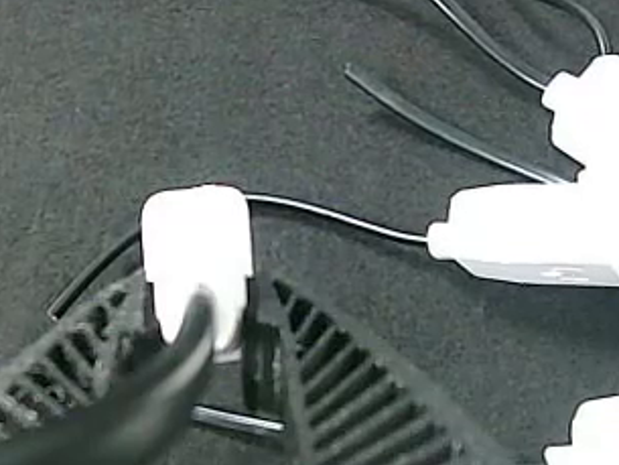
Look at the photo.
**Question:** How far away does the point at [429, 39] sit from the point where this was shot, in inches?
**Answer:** Approximately 11.8in

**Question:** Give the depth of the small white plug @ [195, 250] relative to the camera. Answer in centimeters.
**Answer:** Approximately 13.5cm

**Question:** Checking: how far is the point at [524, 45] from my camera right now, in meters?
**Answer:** Approximately 0.292m

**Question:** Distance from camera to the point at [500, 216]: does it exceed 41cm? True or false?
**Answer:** False

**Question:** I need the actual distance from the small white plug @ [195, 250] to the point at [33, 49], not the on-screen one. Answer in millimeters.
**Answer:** Approximately 231mm

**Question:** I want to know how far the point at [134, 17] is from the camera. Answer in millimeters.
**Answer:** Approximately 334mm

